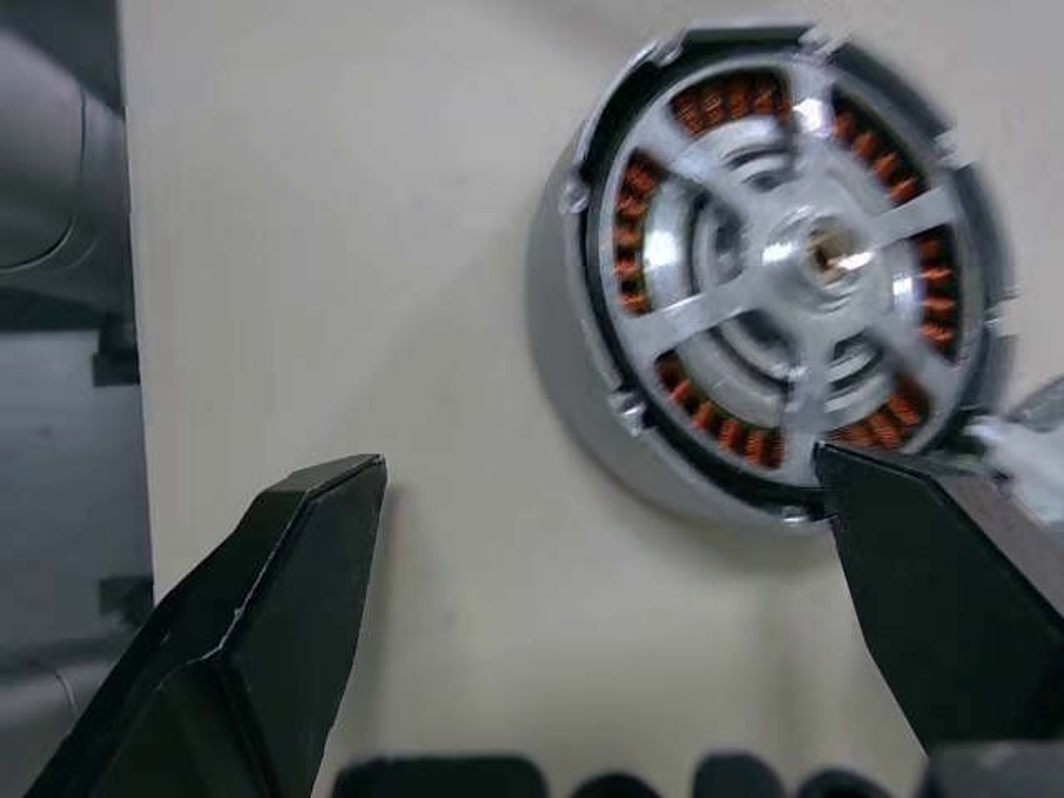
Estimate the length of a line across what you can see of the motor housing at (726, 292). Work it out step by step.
Physical size: about 8.8 cm
Opposite edges: (558, 412), (948, 136)
Size in pixels = sqrt((948 - 558)^2 + (412 - 136)^2) = 478 px
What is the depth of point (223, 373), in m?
0.10
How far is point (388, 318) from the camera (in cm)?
11.2
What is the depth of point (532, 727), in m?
0.10
